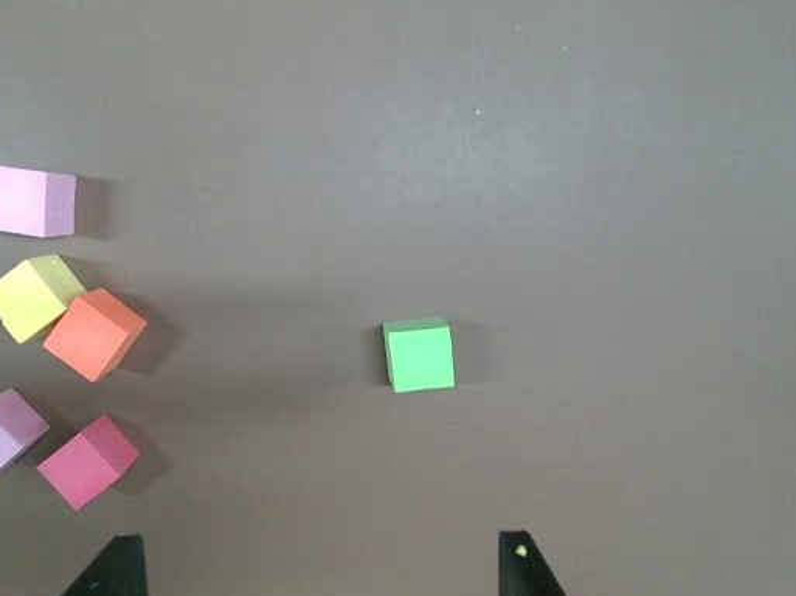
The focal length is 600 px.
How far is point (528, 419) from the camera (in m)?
0.65
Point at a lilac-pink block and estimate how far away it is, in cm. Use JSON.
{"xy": [3, 427], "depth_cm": 58.4}
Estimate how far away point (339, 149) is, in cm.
59.8
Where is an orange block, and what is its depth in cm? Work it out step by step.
Position in the image: (92, 336)
Endpoints: (71, 365), (119, 300)
Size in pixels = sqrt((119 - 71)^2 + (365 - 300)^2) = 81 px
Physical size: about 7.8 cm
Depth = focal length * physical size / size in pixels = 600 * 7.8 / 81 = 57.8 cm
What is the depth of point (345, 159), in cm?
60.0
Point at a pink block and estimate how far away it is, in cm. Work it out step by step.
Position in the image: (92, 460)
Endpoints: (70, 440), (110, 485)
Size in pixels = sqrt((110 - 70)^2 + (485 - 440)^2) = 60 px
Physical size: about 6.0 cm
Depth = focal length * physical size / size in pixels = 600 * 6.0 / 60 = 60.0 cm
